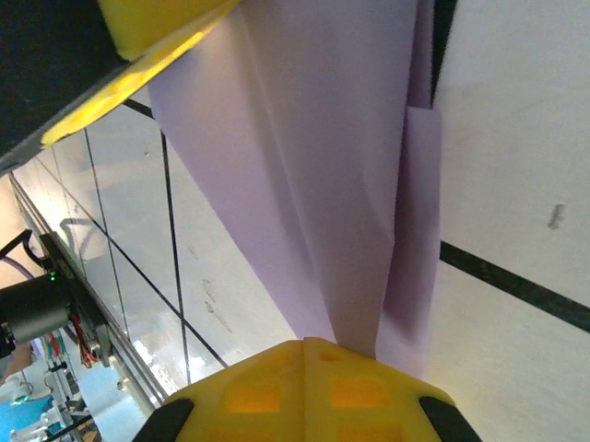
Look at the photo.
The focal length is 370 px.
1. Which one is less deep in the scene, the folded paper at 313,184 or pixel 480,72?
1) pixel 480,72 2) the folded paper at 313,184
1) pixel 480,72
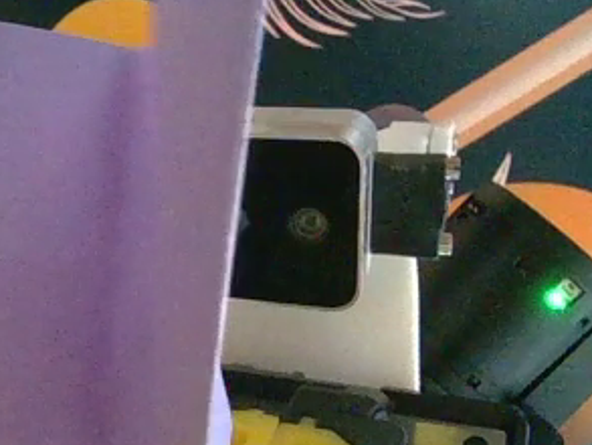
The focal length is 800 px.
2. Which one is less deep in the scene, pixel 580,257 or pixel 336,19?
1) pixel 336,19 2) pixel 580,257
2) pixel 580,257
